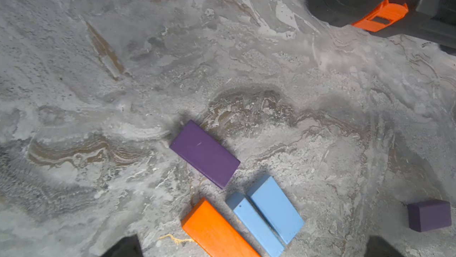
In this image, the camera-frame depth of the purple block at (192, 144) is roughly 20.9 centimetres.
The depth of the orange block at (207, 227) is 20.7 centimetres.
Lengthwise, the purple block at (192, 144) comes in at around 5.9 centimetres.
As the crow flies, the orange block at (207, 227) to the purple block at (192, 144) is 6.9 centimetres.
